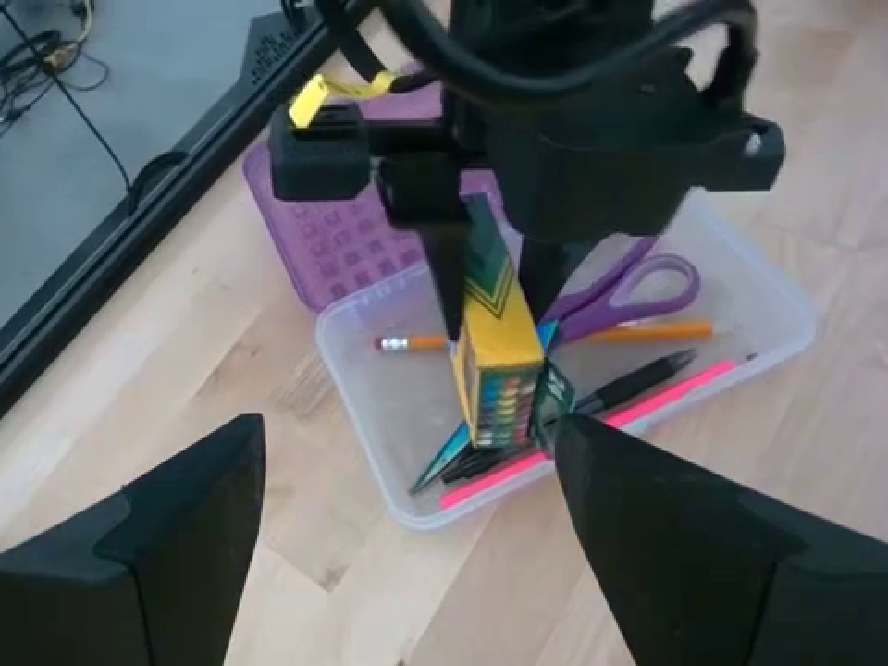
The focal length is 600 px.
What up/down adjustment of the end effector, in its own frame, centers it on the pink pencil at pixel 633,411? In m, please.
Down: 0.079 meters

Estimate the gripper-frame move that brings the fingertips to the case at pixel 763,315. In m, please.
Right: 0.199 meters / down: 0.039 meters / forward: 0.199 meters

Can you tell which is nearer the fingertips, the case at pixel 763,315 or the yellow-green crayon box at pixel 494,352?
The yellow-green crayon box

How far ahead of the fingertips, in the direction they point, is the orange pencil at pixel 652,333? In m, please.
0.199 meters

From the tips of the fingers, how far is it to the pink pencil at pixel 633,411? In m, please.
0.223 meters

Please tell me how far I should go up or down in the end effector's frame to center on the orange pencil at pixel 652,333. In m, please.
Down: 0.049 meters

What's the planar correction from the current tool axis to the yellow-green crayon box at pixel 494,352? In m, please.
Right: 0.043 meters / down: 0.031 meters

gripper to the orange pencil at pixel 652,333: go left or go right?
Right

